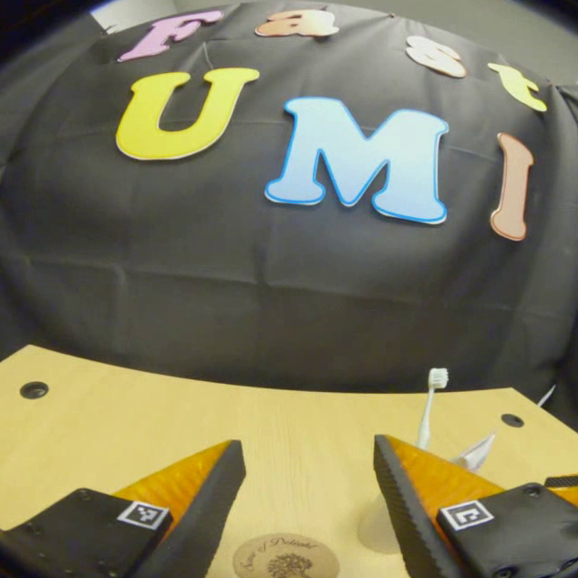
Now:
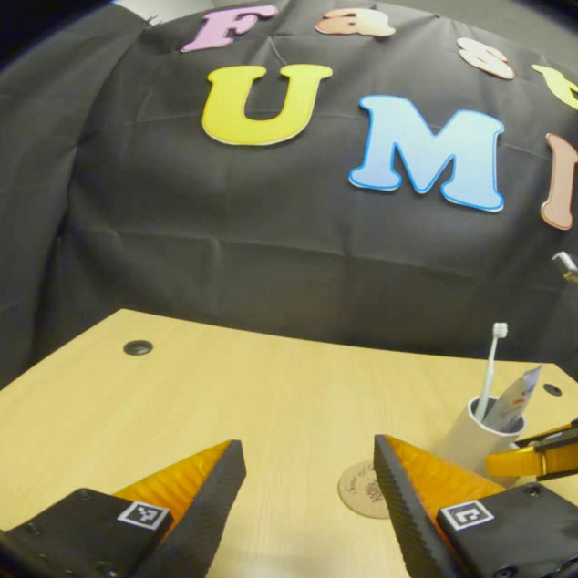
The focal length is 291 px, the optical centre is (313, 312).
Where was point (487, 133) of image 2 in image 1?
[428, 134]
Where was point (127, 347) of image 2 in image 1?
[24, 389]
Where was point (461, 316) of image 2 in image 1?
[398, 347]
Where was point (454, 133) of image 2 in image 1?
[389, 136]
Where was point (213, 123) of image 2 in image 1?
[126, 136]
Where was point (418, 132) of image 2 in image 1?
[347, 136]
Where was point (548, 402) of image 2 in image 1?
[507, 435]
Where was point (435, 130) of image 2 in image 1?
[367, 133]
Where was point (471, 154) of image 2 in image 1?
[409, 159]
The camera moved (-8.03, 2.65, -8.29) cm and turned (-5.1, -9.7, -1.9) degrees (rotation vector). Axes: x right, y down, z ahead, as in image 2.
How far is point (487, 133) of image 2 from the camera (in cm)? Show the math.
In image 1: (428, 134)
Lens distortion: too large to triangulate
Depth by eye ≈ 51.4 cm
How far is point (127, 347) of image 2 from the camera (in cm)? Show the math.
In image 1: (24, 389)
Lens distortion: too large to triangulate
Depth by eye ≈ 46.0 cm
